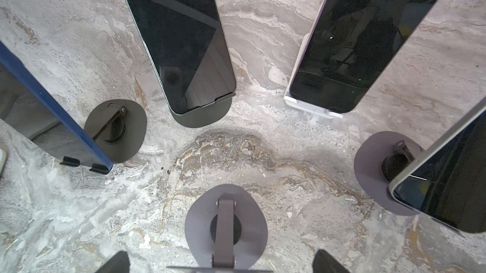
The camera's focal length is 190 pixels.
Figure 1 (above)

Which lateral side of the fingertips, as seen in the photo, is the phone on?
right
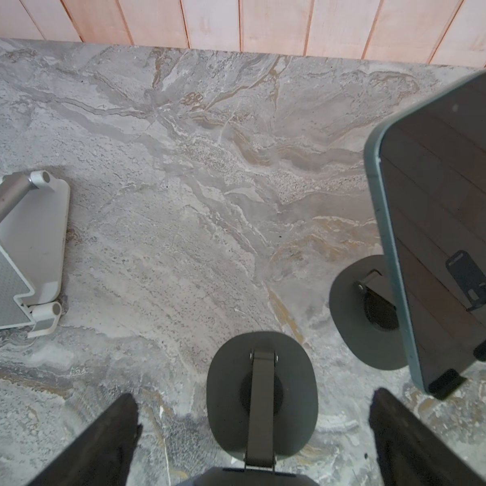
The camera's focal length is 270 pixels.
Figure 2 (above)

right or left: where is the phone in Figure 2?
right
